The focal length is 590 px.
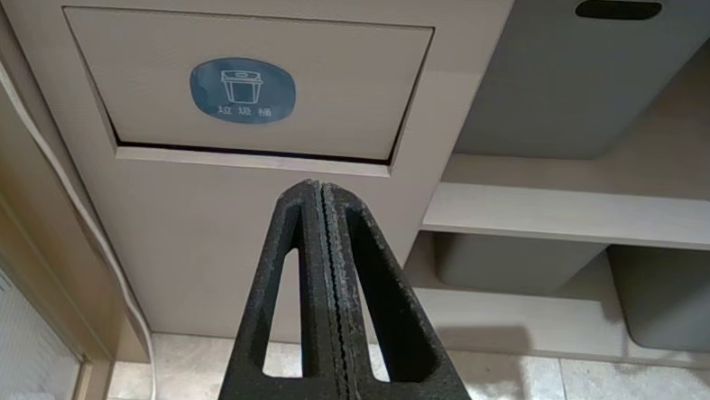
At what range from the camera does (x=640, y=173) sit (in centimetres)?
85.5

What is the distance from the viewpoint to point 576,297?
1.208 meters

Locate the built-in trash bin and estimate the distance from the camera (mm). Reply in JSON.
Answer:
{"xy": [250, 88], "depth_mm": 559}

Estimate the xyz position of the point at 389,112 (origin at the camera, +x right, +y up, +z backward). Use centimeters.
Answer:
(3.0, 8.4, -59.0)

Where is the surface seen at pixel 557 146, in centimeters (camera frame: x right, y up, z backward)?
(25.8, 6.8, -82.3)

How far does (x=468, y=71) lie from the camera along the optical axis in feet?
1.741

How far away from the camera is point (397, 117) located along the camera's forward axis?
1.950 ft

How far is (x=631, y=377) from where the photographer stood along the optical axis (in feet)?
3.832

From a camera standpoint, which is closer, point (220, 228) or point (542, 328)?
point (220, 228)

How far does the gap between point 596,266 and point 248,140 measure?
2.823ft

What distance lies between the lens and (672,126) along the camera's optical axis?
90.2 cm

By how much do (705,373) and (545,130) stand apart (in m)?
0.702

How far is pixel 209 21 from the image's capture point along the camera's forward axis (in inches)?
18.76

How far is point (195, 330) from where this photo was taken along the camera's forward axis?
1088mm

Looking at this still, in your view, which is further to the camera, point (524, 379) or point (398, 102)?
point (524, 379)

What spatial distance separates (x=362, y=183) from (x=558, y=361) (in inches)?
27.41

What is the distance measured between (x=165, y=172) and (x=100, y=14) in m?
0.225

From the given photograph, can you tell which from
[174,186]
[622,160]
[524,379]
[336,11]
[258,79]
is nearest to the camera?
[336,11]
